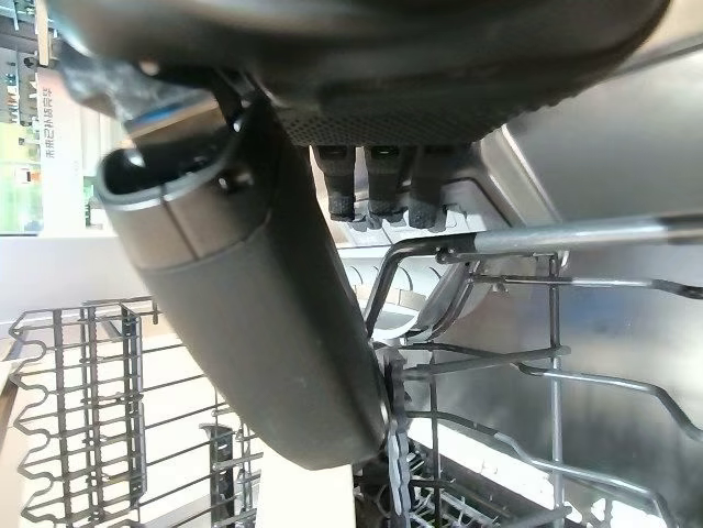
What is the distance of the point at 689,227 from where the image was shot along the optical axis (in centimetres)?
8.3

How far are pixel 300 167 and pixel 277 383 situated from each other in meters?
0.050

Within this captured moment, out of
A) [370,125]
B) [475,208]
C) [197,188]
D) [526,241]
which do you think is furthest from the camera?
[475,208]

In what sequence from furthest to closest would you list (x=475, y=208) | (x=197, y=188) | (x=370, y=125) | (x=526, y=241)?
(x=475, y=208)
(x=526, y=241)
(x=370, y=125)
(x=197, y=188)

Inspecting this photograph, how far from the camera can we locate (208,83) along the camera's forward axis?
5.2cm

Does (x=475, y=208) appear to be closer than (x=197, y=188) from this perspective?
No

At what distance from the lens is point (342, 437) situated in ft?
0.327

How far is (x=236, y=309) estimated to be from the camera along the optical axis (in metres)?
0.064

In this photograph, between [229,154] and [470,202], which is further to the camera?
[470,202]

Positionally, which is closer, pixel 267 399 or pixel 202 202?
pixel 202 202

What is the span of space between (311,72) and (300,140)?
2.3cm

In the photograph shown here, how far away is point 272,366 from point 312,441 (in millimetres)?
38

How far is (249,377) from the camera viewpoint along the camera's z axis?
0.079 m

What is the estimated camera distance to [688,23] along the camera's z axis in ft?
0.420

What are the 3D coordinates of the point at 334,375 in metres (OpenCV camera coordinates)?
(-0.004, 0.024, 0.081)

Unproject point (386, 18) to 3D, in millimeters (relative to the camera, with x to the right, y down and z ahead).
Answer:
(5, -38, 49)

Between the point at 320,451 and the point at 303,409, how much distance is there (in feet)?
0.087

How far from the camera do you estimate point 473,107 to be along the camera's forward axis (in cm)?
6.3

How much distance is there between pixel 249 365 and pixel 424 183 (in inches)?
3.42

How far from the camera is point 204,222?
54 mm

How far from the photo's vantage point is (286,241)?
0.062 meters

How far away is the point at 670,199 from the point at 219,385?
8.60 inches

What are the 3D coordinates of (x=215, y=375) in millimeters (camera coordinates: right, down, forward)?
(-33, 25, 83)
